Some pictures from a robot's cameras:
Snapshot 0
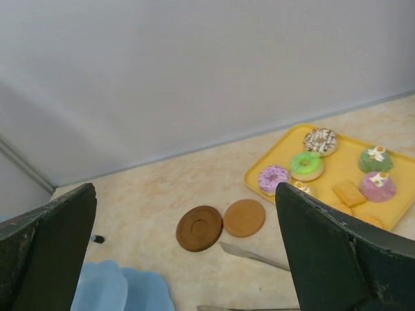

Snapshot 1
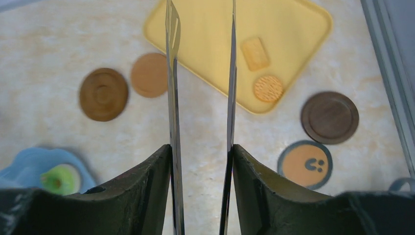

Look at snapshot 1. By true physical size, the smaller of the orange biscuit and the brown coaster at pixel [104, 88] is the orange biscuit.
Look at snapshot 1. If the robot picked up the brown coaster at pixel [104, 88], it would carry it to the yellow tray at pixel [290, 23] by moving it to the right in the frame.
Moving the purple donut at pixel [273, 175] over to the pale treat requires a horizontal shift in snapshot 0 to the right.
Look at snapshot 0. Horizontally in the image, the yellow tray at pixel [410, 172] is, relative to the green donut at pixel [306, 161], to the right.
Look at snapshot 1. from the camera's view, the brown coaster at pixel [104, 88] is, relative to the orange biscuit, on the left.
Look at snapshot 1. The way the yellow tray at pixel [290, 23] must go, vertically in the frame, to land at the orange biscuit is down.
